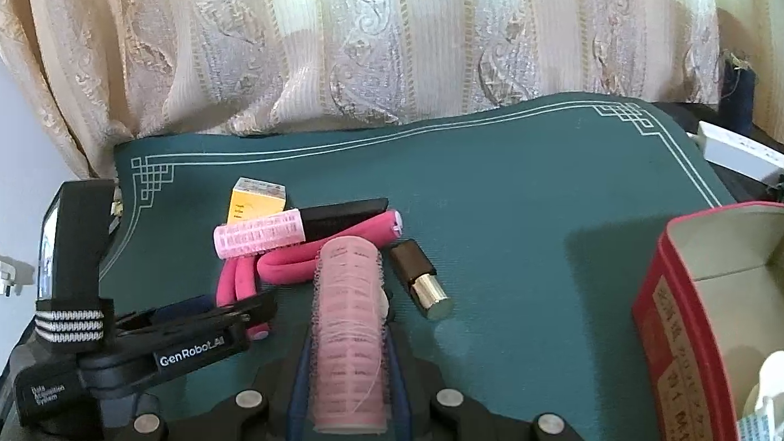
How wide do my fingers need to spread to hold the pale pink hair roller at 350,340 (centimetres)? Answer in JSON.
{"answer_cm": 2.5}

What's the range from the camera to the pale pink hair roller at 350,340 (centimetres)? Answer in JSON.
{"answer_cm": 10.7}

